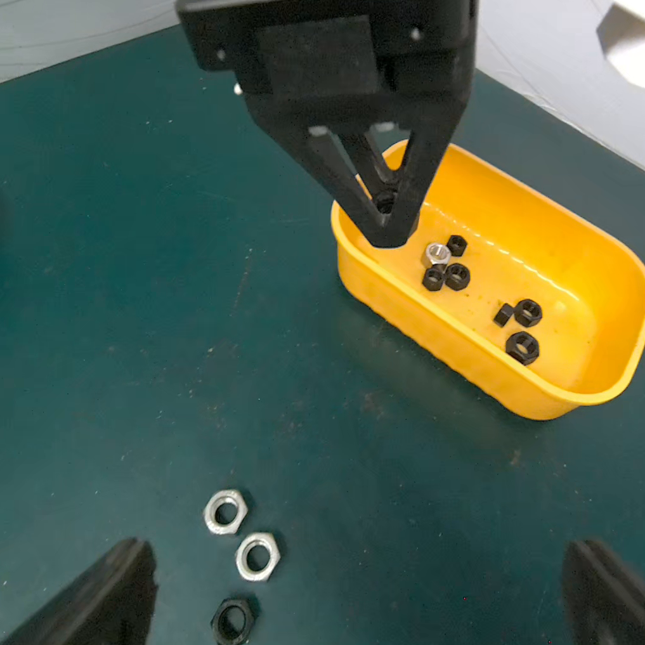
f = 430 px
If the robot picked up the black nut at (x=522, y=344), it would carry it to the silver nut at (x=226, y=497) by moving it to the left in the frame.
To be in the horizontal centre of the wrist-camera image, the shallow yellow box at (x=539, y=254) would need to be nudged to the left.
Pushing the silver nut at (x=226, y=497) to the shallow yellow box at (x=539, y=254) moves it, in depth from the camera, farther
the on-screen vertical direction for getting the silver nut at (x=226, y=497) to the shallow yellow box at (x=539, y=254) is up
